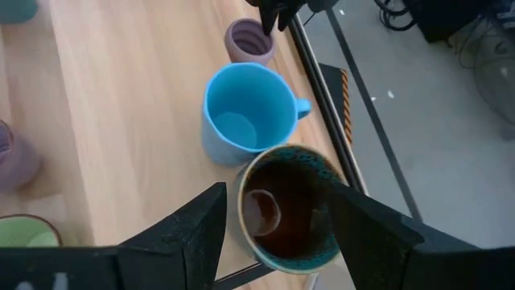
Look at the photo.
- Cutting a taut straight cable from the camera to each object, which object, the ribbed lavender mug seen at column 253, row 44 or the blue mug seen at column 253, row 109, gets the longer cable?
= the ribbed lavender mug
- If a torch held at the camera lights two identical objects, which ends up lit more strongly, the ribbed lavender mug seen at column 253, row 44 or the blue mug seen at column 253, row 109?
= the blue mug
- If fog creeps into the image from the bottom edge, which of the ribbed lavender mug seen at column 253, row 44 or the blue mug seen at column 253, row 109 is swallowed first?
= the blue mug
